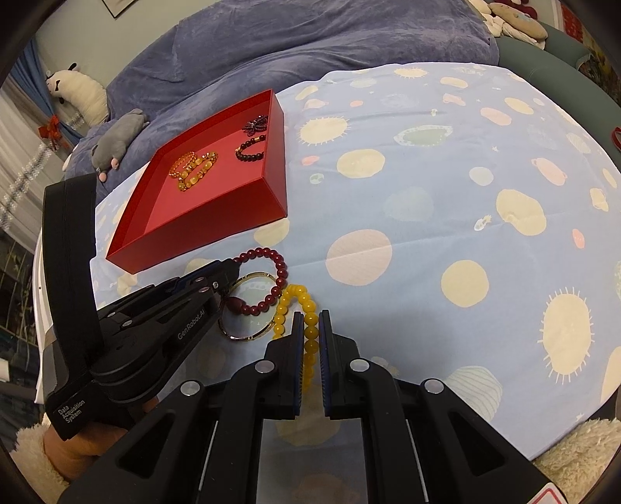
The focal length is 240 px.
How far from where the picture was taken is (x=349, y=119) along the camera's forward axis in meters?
0.27

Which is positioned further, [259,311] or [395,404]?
[259,311]

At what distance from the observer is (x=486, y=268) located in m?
0.14

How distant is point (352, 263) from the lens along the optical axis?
0.17m

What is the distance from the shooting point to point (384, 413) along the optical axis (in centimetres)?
5.5

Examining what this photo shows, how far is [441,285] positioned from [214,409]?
0.480 feet

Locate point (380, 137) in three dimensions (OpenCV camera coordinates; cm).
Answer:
(7.5, -13.6, 23.1)

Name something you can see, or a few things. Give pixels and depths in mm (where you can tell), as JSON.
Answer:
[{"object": "gold bangle", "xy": [248, 281]}, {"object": "red tray", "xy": [248, 206], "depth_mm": 194}, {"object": "yellow bead bracelet", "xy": [297, 301]}, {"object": "dark red bead bracelet", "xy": [278, 268]}]

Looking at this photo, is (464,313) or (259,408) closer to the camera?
(259,408)

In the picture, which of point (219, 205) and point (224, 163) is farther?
point (224, 163)

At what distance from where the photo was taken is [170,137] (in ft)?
2.54

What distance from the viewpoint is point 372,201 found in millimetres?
193

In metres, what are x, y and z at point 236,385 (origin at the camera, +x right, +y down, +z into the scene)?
(-0.024, 0.039, 0.066)

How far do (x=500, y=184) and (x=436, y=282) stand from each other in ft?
0.40

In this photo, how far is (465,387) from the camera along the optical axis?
0.355 ft

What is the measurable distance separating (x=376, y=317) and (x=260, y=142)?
278 millimetres

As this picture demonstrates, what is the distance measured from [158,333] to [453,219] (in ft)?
0.67

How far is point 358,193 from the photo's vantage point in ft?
0.66
